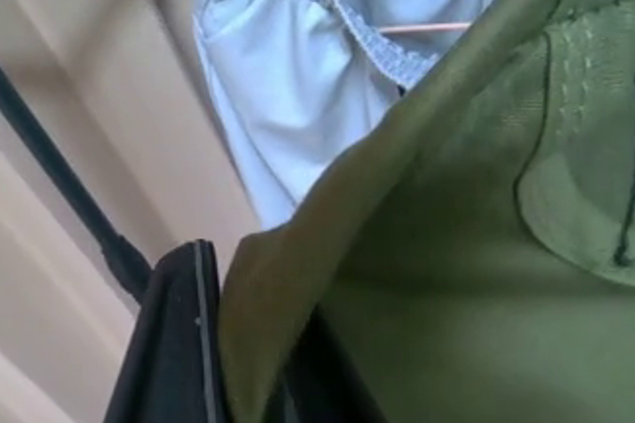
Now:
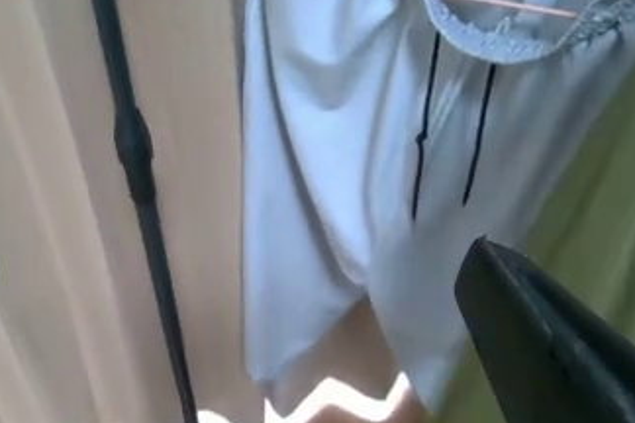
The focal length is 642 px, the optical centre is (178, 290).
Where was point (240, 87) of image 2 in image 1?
[230, 160]
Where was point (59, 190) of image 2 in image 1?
[90, 303]
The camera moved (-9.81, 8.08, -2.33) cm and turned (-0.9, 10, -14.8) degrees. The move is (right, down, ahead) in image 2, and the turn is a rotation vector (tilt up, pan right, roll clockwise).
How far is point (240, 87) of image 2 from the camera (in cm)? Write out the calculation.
Match in image 1: (230, 160)
Lens distortion: small
Without the rotation = (230, 160) rotated by (0.9, -10, 14.8) degrees = (152, 153)
Parallax in x = 152 − 240 = -88 px
Pixels from centre = 152 − 178 = -26 px
Depth = (focal length × move right − pixels from centre × move ahead) ÷ parallax = (642 × (-9.81) − (-26) × (-2.33)) ÷ (-88) = (-6298.02 − 60.58) ÷ (-88) = -6358.6 ÷ (-88) = 72.3 cm
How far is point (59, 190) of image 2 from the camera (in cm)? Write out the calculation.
Match in image 1: (90, 303)
Lens distortion: small
Without the rotation = (90, 303) rotated by (0.9, -10, 14.8) degrees = (-26, 255)
Parallax in x = -26 − 59 = -85 px
Pixels from centre = -26 − 178 = -204 px
Depth = (focal length × move right − pixels from centre × move ahead) ÷ parallax = (642 × (-9.81) − (-204) × (-2.33)) ÷ (-85) = (-6298.02 − 475.32) ÷ (-85) = -6773.34 ÷ (-85) = 79.7 cm
